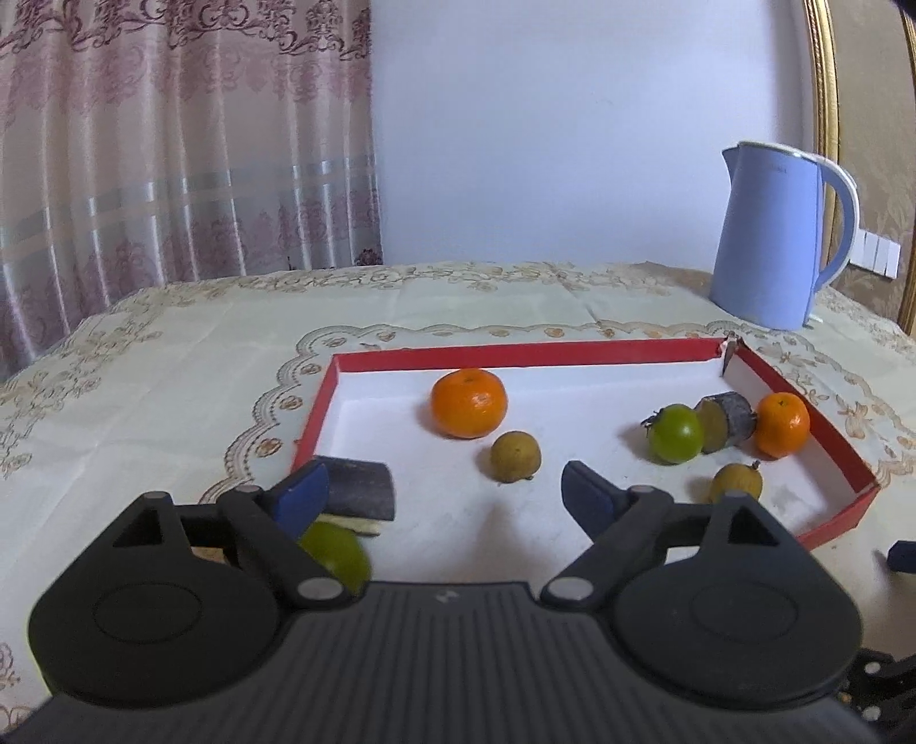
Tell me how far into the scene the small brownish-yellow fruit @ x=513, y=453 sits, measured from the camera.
21.2 centimeters.
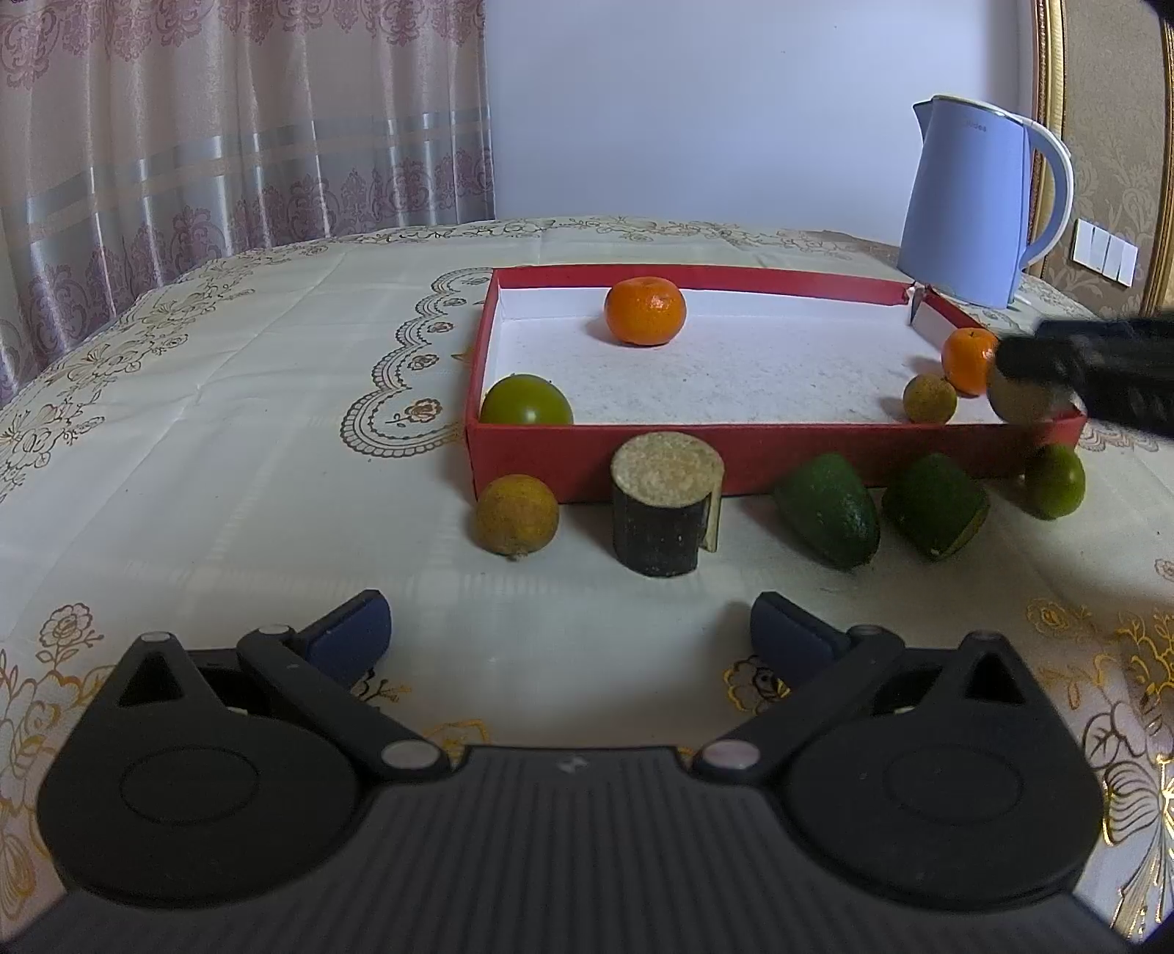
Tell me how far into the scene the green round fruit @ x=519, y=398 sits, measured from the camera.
19.5 centimeters.
